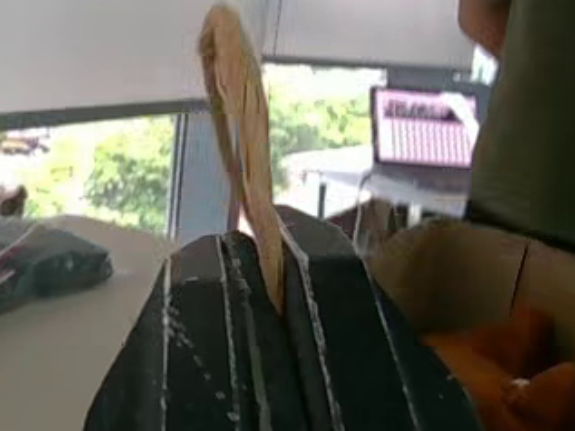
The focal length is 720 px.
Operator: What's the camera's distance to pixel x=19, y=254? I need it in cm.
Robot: About 64.5 cm.
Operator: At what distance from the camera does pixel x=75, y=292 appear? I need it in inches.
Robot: About 27.1 in.
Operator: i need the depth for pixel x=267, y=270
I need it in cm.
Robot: About 7.7 cm.
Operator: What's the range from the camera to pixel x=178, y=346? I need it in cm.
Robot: About 6.5 cm.
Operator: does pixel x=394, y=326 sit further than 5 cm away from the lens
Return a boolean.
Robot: True
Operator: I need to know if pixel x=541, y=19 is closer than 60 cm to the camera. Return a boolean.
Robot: False
